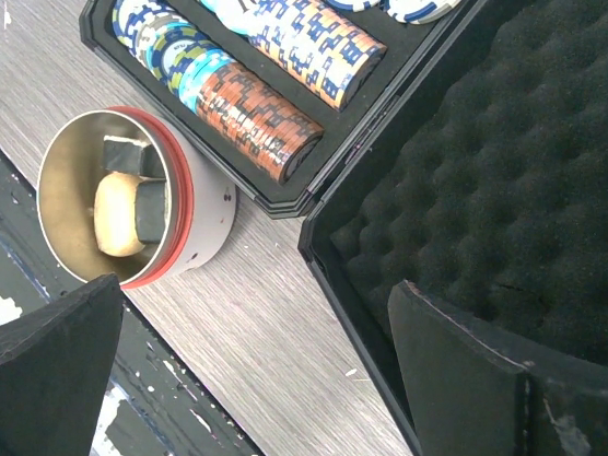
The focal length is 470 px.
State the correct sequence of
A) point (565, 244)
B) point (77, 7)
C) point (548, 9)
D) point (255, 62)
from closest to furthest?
point (565, 244) < point (548, 9) < point (255, 62) < point (77, 7)

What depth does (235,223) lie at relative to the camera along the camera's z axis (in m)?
0.339

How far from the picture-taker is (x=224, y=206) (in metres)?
0.313

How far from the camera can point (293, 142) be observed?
0.814 ft

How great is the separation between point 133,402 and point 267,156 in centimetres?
25.4

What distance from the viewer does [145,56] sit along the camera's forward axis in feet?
0.935

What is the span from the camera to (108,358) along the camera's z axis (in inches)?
5.17

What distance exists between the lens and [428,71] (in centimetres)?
23.2

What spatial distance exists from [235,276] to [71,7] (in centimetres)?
26.5

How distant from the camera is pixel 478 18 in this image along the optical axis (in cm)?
22.3

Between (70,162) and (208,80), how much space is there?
12.2cm

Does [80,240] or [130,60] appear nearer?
[130,60]

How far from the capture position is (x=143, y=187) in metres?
0.295

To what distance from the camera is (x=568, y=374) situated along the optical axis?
76 millimetres

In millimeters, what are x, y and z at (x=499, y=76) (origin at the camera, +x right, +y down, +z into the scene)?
(87, -68, 220)

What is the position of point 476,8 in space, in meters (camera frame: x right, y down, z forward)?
(0.078, -0.100, 0.223)

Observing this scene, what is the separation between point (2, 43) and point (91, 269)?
26.1 centimetres

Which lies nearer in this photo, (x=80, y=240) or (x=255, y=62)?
(x=255, y=62)

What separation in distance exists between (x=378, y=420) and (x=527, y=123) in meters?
0.205

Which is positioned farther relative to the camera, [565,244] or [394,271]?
[394,271]

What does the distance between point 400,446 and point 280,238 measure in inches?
6.14

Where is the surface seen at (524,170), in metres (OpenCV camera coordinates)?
(0.088, -0.023, 0.199)

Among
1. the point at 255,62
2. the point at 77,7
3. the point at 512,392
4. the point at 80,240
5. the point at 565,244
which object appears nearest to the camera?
the point at 512,392
